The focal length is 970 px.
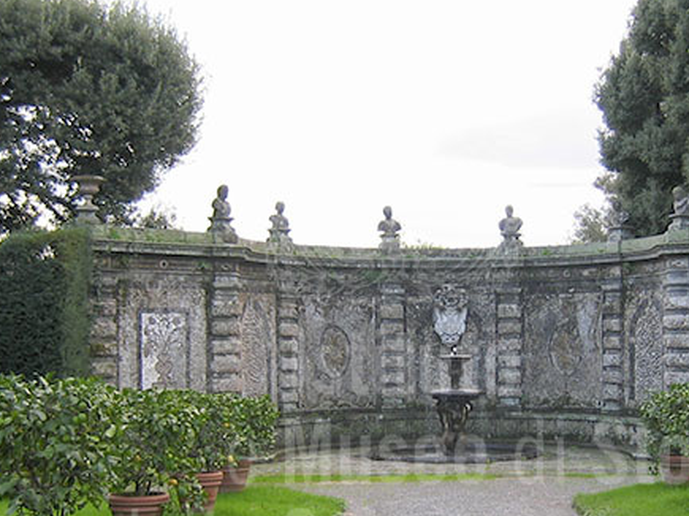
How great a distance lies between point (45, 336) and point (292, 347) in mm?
5263

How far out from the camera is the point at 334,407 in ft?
67.5

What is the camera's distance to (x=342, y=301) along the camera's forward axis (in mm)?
20811

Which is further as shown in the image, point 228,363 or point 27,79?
point 27,79

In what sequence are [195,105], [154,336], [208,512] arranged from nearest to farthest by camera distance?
[208,512], [154,336], [195,105]

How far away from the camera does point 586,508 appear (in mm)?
11853

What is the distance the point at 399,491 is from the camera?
13916 mm

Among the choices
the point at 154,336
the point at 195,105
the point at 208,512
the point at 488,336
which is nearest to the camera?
the point at 208,512

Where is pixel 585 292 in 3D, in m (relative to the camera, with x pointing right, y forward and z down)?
(5.03, 19.88, 0.70)

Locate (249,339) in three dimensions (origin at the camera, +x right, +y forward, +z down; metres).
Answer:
(-1.81, 18.77, 1.58)

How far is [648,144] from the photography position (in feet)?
77.2

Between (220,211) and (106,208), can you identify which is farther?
(106,208)

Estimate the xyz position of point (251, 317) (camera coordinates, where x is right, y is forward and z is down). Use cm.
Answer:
(-178, 1891, 116)

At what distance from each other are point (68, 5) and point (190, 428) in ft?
48.8

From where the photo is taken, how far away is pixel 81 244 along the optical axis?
55.6ft

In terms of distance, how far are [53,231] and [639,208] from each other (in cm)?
1429

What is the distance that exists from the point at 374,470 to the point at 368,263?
5.80 metres

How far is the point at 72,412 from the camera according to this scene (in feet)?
25.9

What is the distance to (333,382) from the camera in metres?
20.6

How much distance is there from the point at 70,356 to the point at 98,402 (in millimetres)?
8437

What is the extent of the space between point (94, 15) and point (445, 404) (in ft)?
38.4

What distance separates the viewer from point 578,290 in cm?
1995

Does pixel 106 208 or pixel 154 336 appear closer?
pixel 154 336
